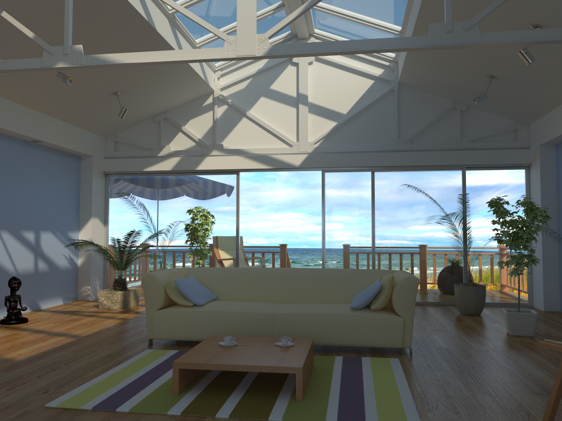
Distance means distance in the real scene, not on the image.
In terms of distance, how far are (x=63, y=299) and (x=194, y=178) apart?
8.49 ft

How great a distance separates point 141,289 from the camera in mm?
7666

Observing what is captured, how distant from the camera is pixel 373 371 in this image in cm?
347

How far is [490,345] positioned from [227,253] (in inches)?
164

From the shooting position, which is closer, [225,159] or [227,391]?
[227,391]

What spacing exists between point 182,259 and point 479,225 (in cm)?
446

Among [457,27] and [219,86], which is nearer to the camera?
[457,27]

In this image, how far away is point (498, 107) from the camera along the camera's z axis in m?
6.66

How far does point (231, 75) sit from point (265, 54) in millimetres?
4378

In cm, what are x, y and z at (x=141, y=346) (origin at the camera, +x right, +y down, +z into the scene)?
(-123, 121, 431)

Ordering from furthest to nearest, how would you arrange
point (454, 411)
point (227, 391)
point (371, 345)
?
point (371, 345) → point (227, 391) → point (454, 411)

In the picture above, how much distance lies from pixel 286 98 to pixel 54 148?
11.3ft

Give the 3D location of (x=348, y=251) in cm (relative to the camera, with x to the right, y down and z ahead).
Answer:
(100, 60, 717)

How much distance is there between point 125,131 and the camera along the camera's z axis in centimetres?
782

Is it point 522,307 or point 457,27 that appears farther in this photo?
point 522,307

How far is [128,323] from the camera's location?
5.47 metres

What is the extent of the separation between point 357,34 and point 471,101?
1.87m

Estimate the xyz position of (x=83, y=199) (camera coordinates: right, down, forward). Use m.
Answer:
(-3.01, -0.17, 7.43)

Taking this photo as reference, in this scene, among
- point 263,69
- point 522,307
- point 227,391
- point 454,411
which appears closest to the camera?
point 454,411

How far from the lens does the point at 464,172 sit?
696 centimetres

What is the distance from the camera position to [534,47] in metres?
4.75

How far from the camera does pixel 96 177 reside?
7.54 metres

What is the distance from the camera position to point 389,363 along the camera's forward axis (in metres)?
3.71
